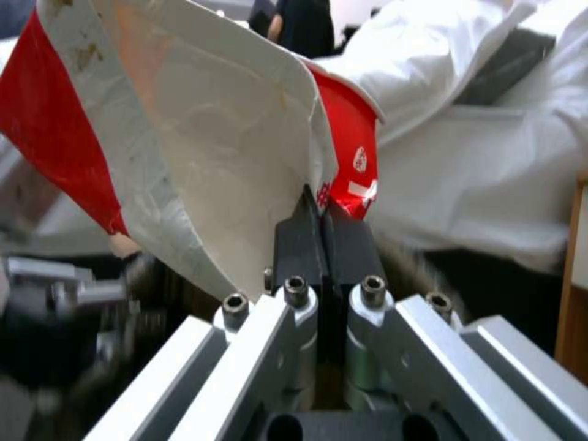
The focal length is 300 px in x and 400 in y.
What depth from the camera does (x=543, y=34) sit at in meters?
0.63

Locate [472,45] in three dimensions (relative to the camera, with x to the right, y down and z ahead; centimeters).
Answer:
(32.1, -23.5, 52.5)

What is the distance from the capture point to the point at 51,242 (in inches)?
16.42

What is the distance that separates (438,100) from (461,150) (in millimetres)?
96

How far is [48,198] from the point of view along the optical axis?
1.280ft

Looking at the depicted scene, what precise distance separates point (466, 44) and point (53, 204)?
681 mm

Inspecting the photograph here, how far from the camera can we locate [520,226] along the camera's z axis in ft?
1.84

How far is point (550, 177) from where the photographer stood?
0.56 m

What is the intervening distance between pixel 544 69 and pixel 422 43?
1.133ft

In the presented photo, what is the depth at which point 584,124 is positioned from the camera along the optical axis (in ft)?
1.83

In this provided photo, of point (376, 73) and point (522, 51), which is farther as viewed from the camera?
point (522, 51)

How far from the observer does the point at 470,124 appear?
0.55 m

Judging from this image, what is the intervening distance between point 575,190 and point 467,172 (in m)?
0.22

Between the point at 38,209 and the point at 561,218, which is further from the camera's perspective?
the point at 561,218

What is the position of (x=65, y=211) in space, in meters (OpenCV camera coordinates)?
(-0.312, -0.009, 0.400)

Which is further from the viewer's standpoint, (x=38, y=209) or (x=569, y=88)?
(x=569, y=88)

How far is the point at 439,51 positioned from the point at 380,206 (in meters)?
0.22

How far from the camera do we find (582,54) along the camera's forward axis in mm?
620

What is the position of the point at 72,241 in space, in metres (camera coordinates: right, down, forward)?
(-0.321, 0.023, 0.426)

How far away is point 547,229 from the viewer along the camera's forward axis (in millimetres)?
572

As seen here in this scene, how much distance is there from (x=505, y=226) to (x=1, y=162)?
79.1cm
